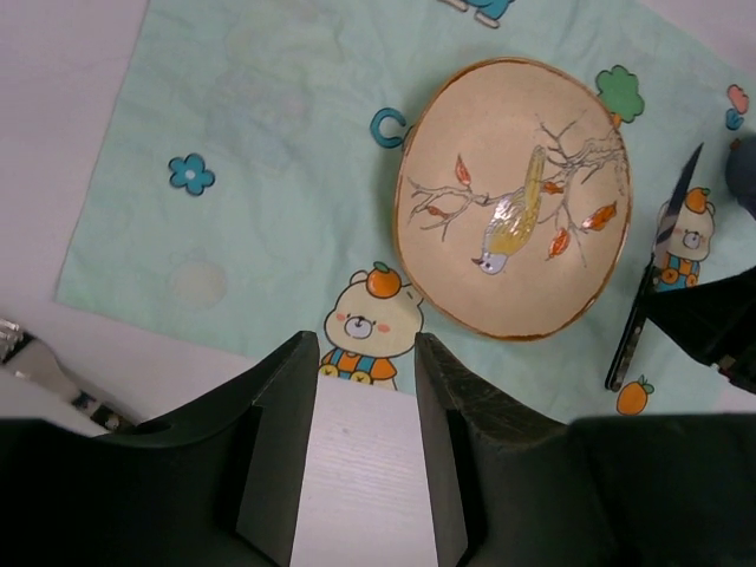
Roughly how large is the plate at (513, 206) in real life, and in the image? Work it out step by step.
Real size ~ 19.5 cm
Opposite edges: (462, 322), (565, 74)
Size in the image = sqrt((565 - 462)**2 + (322 - 74)**2) = 269 px
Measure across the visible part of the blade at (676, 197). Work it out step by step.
Real size ~ 9.9 cm
Opposite edges: (655, 263), (690, 157)
Size in the image = sqrt((690 - 655)**2 + (263 - 157)**2) = 112 px
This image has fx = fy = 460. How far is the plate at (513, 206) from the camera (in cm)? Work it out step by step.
Distance = focal length * real size / size in the image = 460 * 19.5 / 269 = 33.3 cm
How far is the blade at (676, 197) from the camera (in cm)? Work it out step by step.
Distance = focal length * real size / size in the image = 460 * 9.9 / 112 = 40.7 cm
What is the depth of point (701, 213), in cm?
41.3
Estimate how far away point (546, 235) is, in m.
0.357
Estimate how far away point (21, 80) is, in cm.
24.9
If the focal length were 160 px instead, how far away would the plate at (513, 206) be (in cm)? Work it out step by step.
Distance = focal length * real size / size in the image = 160 * 19.5 / 269 = 11.6 cm
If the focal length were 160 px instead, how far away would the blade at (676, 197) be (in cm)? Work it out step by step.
Distance = focal length * real size / size in the image = 160 * 9.9 / 112 = 14.1 cm
